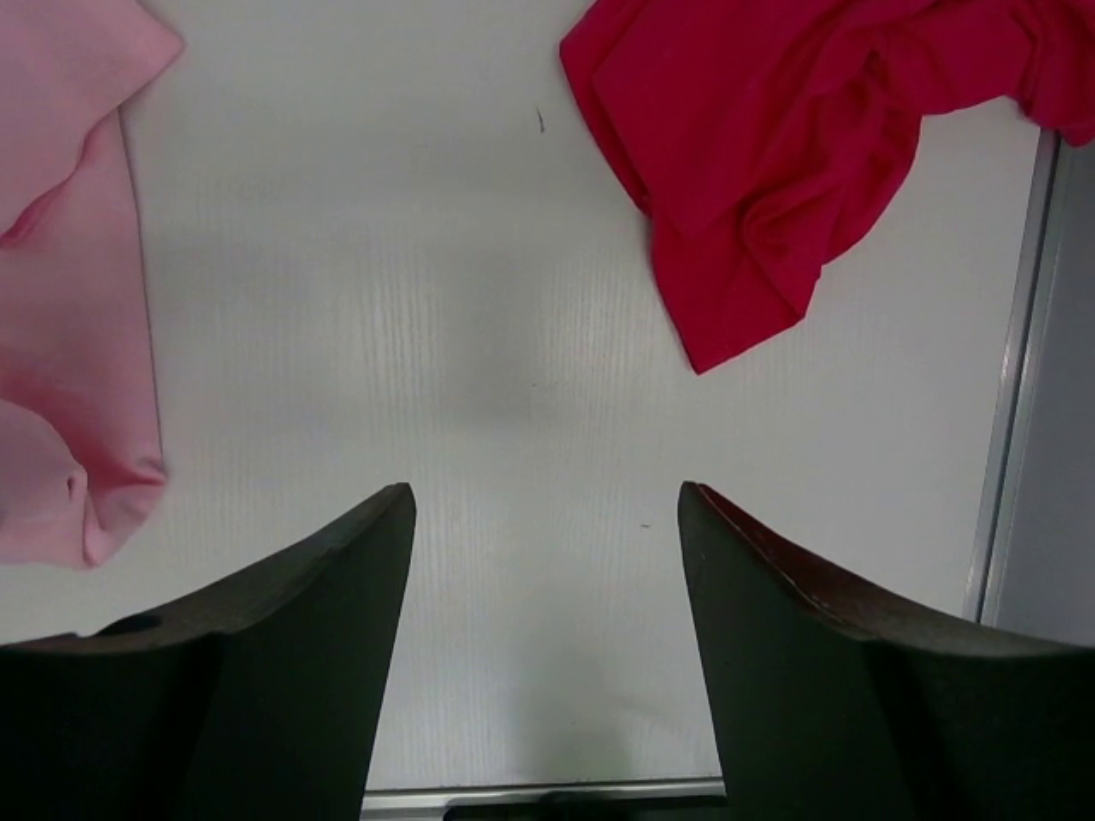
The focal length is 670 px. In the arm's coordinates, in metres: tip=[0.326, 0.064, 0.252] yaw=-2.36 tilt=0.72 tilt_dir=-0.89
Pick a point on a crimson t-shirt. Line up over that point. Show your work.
Crimson t-shirt: at (770, 154)
Where the gripper would land: (509, 381)
Error right in the image ≈ 0.132 m
Error up in the image ≈ 0.120 m
Image right, in the arm's axes = (cos(yaw), sin(yaw)) = (cos(-2.36), sin(-2.36)) = (-0.710, -0.704)
Image up, in the arm's axes = (-sin(yaw), cos(yaw)) = (0.704, -0.710)
Move = error right × image right + error up × image up = 0.132 × (-0.710, -0.704) + 0.120 × (0.704, -0.710) = (-0.009, -0.178) m
Goal = tip + move = (0.326, 0.064) + (-0.009, -0.178) = (0.317, -0.114) m
Distance to move = √((-0.009)² + (-0.178)²) = 0.178 m
Lined up before the move (within 0.02 m)? 0.178 ≥ 0.02, so no
